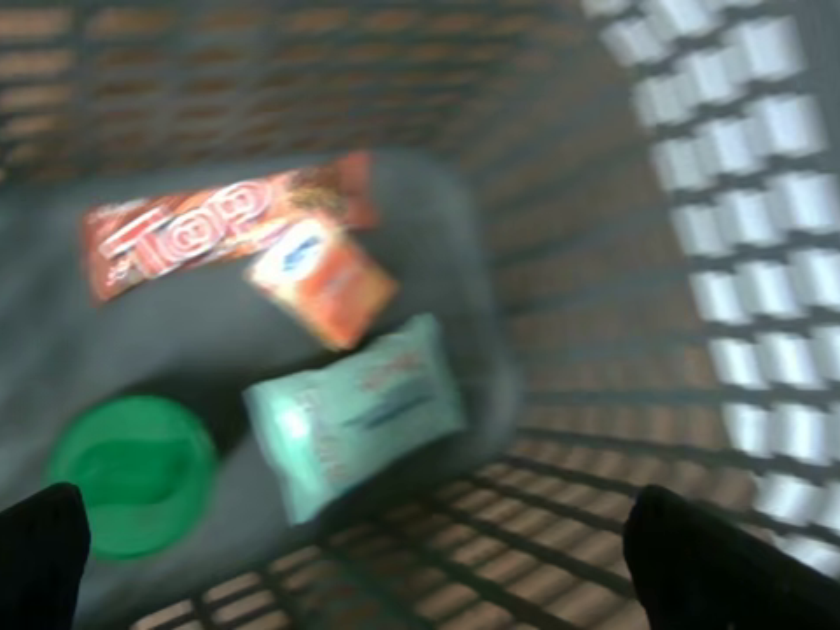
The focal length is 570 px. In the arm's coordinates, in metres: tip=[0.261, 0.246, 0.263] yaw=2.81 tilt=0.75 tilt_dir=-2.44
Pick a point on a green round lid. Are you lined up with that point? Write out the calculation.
Green round lid: pixel (130, 473)
Where the gripper would land if it went straight down: (177, 447)
Gap right in the picture ≈ -0.020 m
Gap up in the picture ≈ -0.010 m
Picture right, in the arm's axes = (cos(yaw), sin(yaw)) = (cos(2.81), sin(2.81)) = (-0.946, 0.326)
Picture up, in the arm's axes = (-sin(yaw), cos(yaw)) = (-0.326, -0.946)
Move = gap right × picture right + gap up × picture up = -0.020 × (-0.946, 0.326) + (-0.010) × (-0.326, -0.946) = (0.022, 0.003) m
Target = tip + move = (0.261, 0.246) + (0.022, 0.003) = (0.283, 0.249) m
Length of the move = √(0.022² + 0.003²) = 0.022 m
Lined up (within 0.02 m)? 0.022 ≥ 0.02, so no
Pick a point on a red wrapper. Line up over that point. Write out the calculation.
Red wrapper: pixel (217, 228)
Where the gripper would land if it went straight down: (177, 447)
Gap right in the picture ≈ 0.023 m
Gap up in the picture ≈ 0.119 m
Picture right, in the arm's axes = (cos(yaw), sin(yaw)) = (cos(2.81), sin(2.81)) = (-0.946, 0.326)
Picture up, in the arm's axes = (-sin(yaw), cos(yaw)) = (-0.326, -0.946)
Move = gap right × picture right + gap up × picture up = 0.023 × (-0.946, 0.326) + 0.119 × (-0.326, -0.946) = (-0.061, -0.105) m
Target = tip + move = (0.261, 0.246) + (-0.061, -0.105) = (0.200, 0.141) m
Length of the move = √((-0.061)² + (-0.105)²) = 0.121 m
Lined up already (within 0.02 m)? 0.121 ≥ 0.02, so no
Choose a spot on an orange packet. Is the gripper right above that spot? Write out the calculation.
Orange packet: pixel (321, 279)
Where the gripper would land if it went straight down: (177, 447)
Gap right in the picture ≈ 0.080 m
Gap up in the picture ≈ 0.092 m
Picture right, in the arm's axes = (cos(yaw), sin(yaw)) = (cos(2.81), sin(2.81)) = (-0.946, 0.326)
Picture up, in the arm's axes = (-sin(yaw), cos(yaw)) = (-0.326, -0.946)
Move = gap right × picture right + gap up × picture up = 0.080 × (-0.946, 0.326) + 0.092 × (-0.326, -0.946) = (-0.106, -0.061) m
Target = tip + move = (0.261, 0.246) + (-0.106, -0.061) = (0.155, 0.185) m
Length of the move = √((-0.106)² + (-0.061)²) = 0.122 m
Lined up (within 0.02 m)? 0.122 ≥ 0.02, so no
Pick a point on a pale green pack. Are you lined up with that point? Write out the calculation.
Pale green pack: pixel (357, 412)
Where the gripper would land if it went straight down: (177, 447)
Gap right in the picture ≈ 0.107 m
Gap up in the picture ≈ 0.017 m
Picture right, in the arm's axes = (cos(yaw), sin(yaw)) = (cos(2.81), sin(2.81)) = (-0.946, 0.326)
Picture up, in the arm's axes = (-sin(yaw), cos(yaw)) = (-0.326, -0.946)
Move = gap right × picture right + gap up × picture up = 0.107 × (-0.946, 0.326) + 0.017 × (-0.326, -0.946) = (-0.107, 0.019) m
Target = tip + move = (0.261, 0.246) + (-0.107, 0.019) = (0.154, 0.265) m
Length of the move = √((-0.107)² + 0.019²) = 0.109 m
Lined up (within 0.02 m)? 0.109 ≥ 0.02, so no
